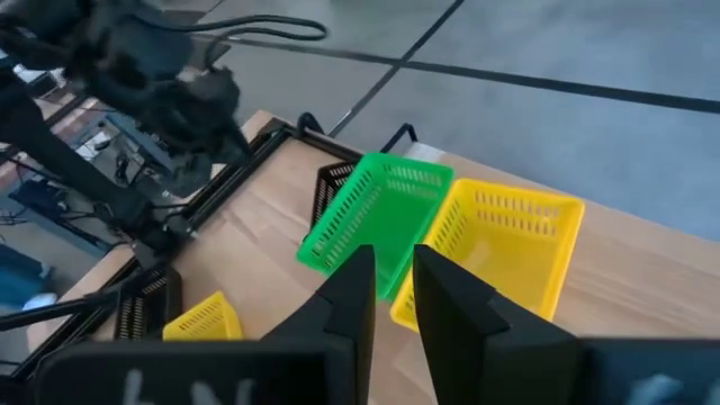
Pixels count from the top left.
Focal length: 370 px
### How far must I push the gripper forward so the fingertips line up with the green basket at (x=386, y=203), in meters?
0.314 m

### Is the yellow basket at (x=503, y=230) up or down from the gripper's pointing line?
down

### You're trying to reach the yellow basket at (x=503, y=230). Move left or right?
right

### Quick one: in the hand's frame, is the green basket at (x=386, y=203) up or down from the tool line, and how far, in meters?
down 0.099 m

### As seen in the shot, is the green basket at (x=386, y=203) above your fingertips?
yes

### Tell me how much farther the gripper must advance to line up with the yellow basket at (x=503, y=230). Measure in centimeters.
25.0 cm

